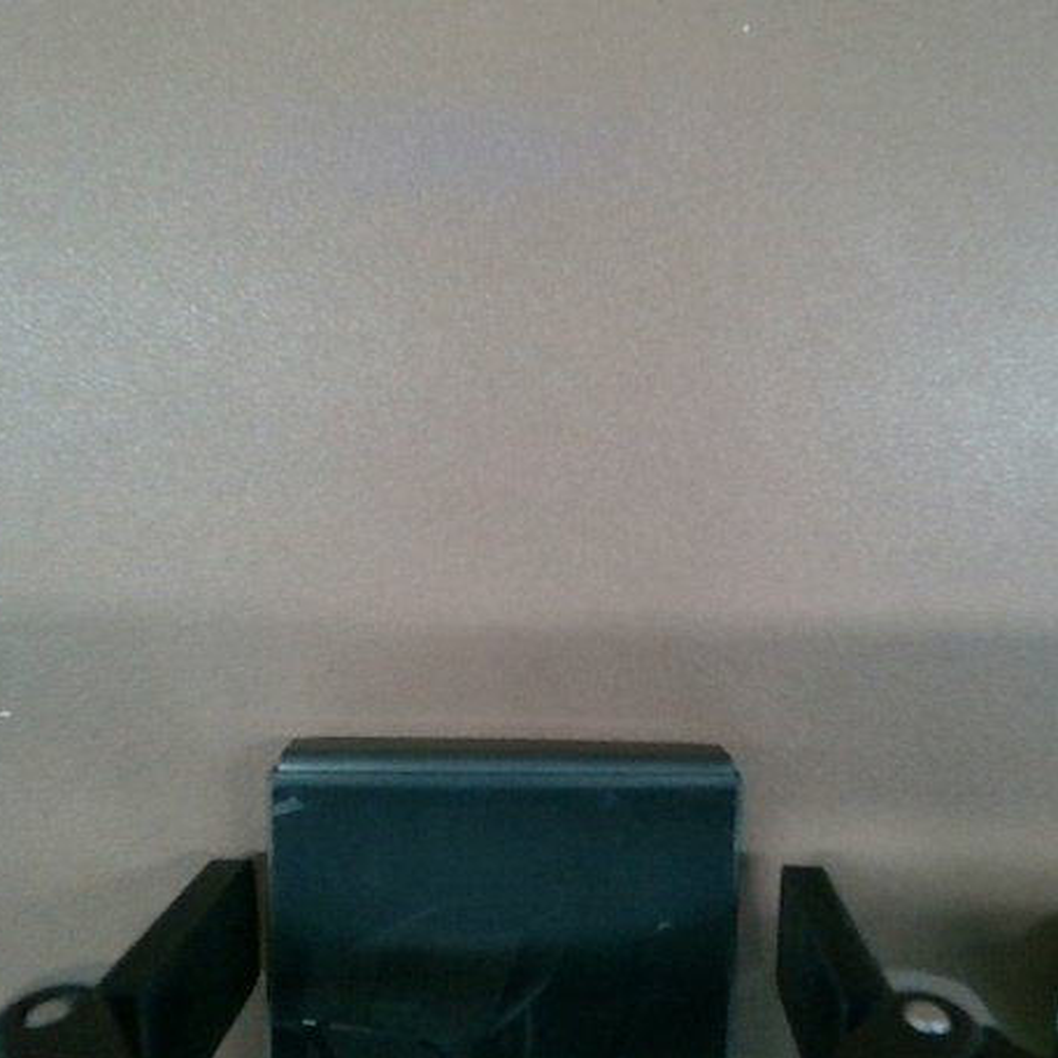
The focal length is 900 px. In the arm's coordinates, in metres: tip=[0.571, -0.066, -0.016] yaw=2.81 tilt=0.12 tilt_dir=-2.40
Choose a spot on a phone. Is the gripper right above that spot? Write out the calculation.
Phone: pixel (503, 919)
Spot straight below the gripper: (525, 889)
Gap right in the image ≈ -0.004 m
Gap up in the image ≈ 0.005 m, ignoring height (the point only appears below the landing spot because of the viewpoint)
Image right, in the arm's axes = (cos(yaw), sin(yaw)) = (cos(2.81), sin(2.81)) = (-0.946, 0.326)
Image up, in the arm's axes = (-sin(yaw), cos(yaw)) = (-0.326, -0.946)
Move = gap right × image right + gap up × image up = -0.004 × (-0.946, 0.326) + 0.005 × (-0.326, -0.946) = (0.002, -0.006) m
Goal = tip + move = (0.571, -0.066) + (0.002, -0.006) = (0.573, -0.072) m
Length of the move = √(0.002² + (-0.006)²) = 0.006 m
Lined up (within 0.02 m)? 0.006 < 0.02, so yes
